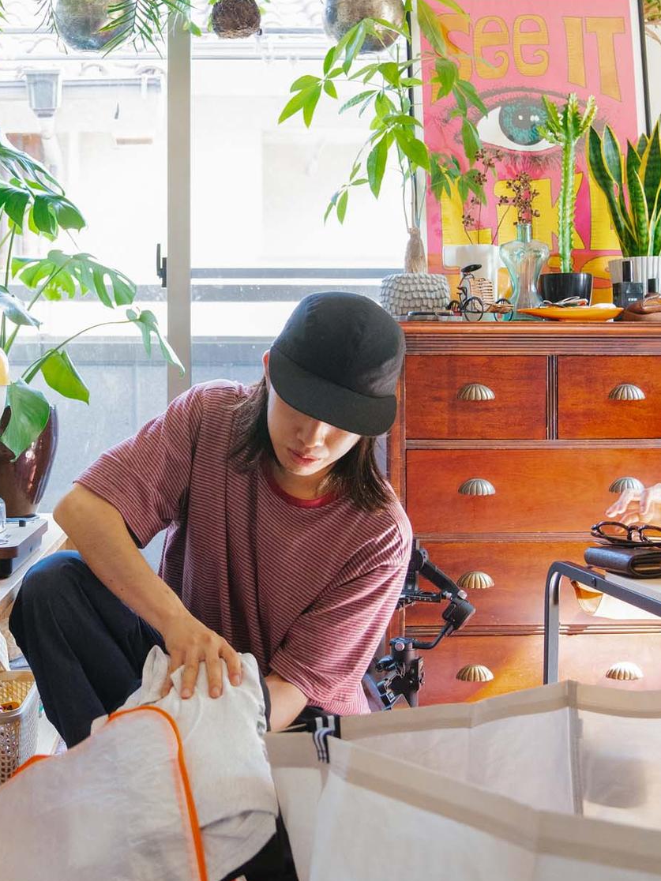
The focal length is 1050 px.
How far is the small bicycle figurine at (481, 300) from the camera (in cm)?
275.4
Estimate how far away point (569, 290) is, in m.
2.783
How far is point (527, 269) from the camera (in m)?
2.930
